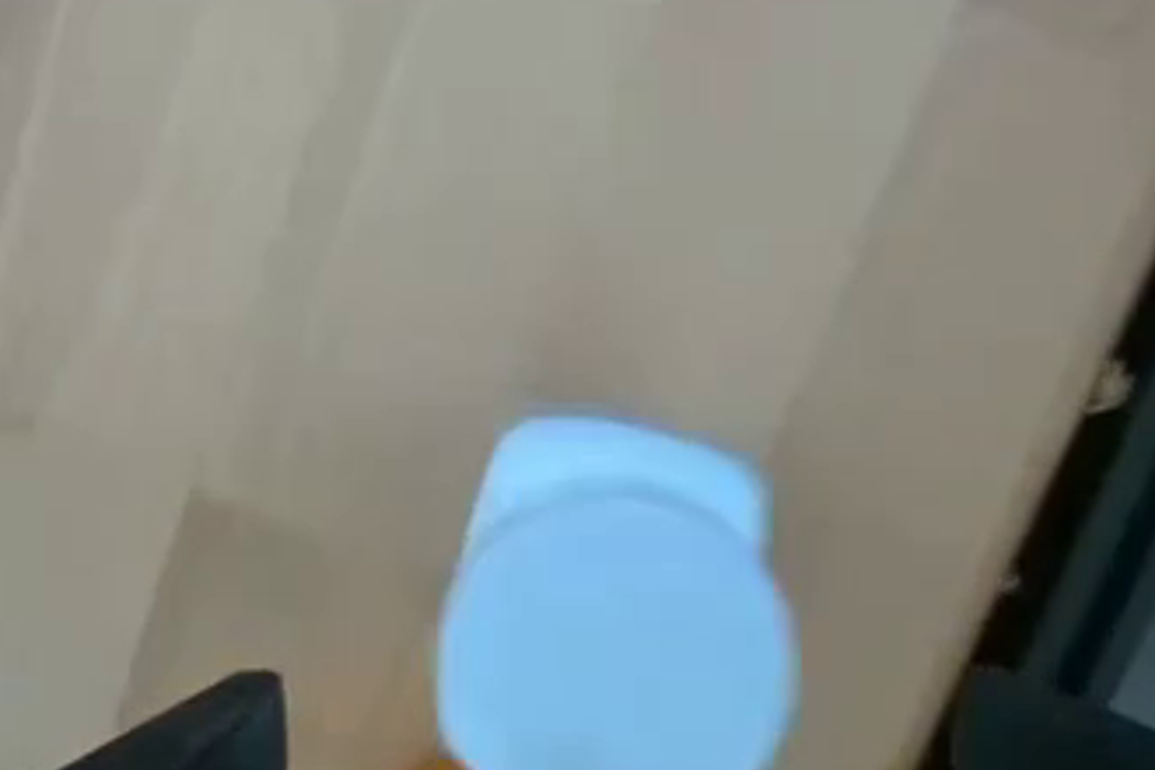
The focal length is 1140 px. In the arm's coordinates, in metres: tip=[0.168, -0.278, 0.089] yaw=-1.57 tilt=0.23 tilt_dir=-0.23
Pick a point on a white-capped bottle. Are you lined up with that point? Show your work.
White-capped bottle: pixel (617, 670)
Going straight down, the gripper lands at: (590, 693)
Error right in the picture ≈ 0.003 m
Error up in the picture ≈ 0.003 m
Picture right, in the arm's axes = (cos(yaw), sin(yaw)) = (cos(-1.57), sin(-1.57)) = (0.001, -1.000)
Picture up, in the arm's axes = (-sin(yaw), cos(yaw)) = (1.000, 0.001)
Move = error right · picture right + error up · picture up = 0.003 · (0.001, -1.000) + 0.003 · (1.000, 0.001) = (0.003, -0.003) m
New position = tip + move = (0.168, -0.278) + (0.003, -0.003) = (0.171, -0.281) m
Distance to move = √(0.003² + (-0.003)²) = 0.004 m
Lined up (within 0.02 m)? 0.004 < 0.02, so yes
